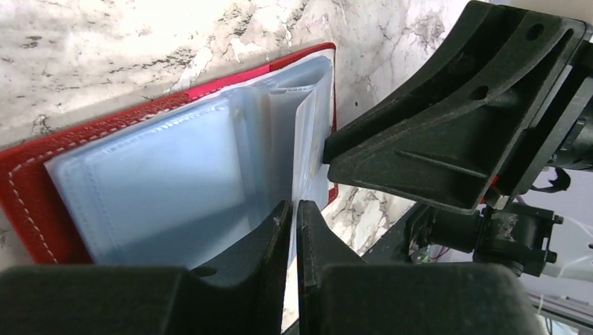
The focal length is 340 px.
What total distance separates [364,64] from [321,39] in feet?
0.195

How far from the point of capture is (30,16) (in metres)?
0.088

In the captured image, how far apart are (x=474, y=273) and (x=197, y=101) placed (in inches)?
4.58

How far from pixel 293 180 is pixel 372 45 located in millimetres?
143

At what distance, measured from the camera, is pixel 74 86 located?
99mm

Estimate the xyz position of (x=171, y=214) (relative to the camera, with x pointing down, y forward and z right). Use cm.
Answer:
(1.7, 12.2, -4.4)

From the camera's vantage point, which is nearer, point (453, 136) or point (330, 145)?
point (453, 136)

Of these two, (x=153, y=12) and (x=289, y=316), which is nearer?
(x=153, y=12)

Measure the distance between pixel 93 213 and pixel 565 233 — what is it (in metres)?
0.458

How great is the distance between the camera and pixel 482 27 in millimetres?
170

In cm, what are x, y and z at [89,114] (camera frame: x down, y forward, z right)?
(-1.6, 10.3, -6.2)

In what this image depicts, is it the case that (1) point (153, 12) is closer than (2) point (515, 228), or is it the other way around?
(1) point (153, 12)

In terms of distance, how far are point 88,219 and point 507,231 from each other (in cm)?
43.5

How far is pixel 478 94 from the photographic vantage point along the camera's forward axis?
0.153 m

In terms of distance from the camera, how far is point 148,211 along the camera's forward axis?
11.4cm

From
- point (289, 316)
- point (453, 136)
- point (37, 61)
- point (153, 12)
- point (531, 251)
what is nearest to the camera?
point (37, 61)

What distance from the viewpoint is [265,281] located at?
7.1cm

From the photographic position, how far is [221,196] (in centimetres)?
13.9

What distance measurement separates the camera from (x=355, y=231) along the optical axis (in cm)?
28.6

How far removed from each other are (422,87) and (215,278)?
6.14 inches

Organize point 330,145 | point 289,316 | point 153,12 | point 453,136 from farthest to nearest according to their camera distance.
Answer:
point 289,316 > point 330,145 > point 453,136 > point 153,12

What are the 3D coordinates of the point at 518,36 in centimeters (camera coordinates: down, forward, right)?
(-6.0, 14.8, 10.1)

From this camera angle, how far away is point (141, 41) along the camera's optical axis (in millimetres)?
111
